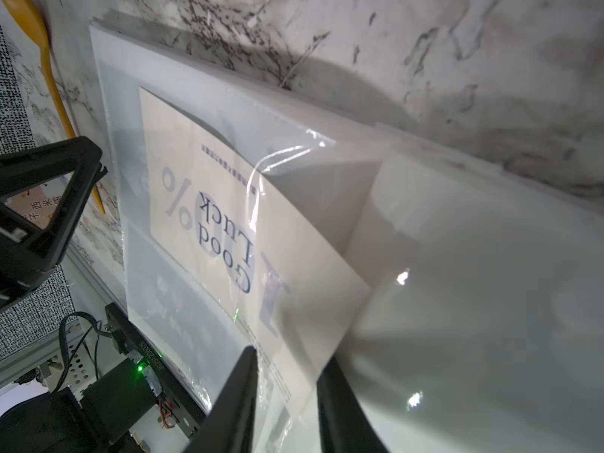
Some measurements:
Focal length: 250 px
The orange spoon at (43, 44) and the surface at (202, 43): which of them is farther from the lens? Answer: the orange spoon at (43, 44)
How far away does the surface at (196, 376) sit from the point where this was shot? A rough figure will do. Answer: 207 mm
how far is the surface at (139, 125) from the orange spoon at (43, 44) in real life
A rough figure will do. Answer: 153 mm
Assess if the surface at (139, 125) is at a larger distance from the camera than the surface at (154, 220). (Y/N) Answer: N
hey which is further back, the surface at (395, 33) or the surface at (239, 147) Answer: the surface at (239, 147)
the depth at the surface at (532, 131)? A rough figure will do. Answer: 66 mm
